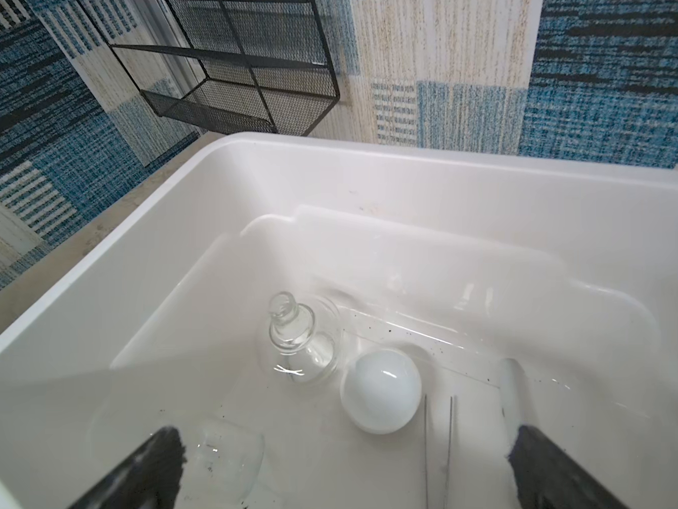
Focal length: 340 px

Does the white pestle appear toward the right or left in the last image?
right

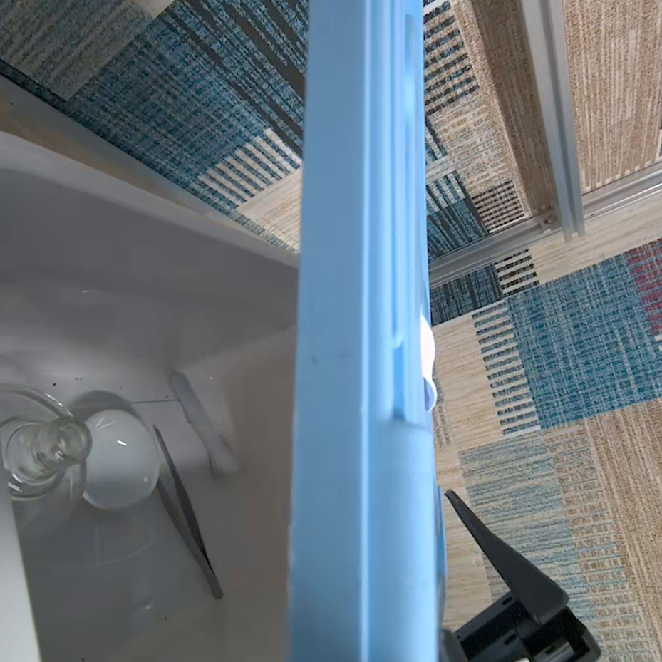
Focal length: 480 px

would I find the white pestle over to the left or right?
left

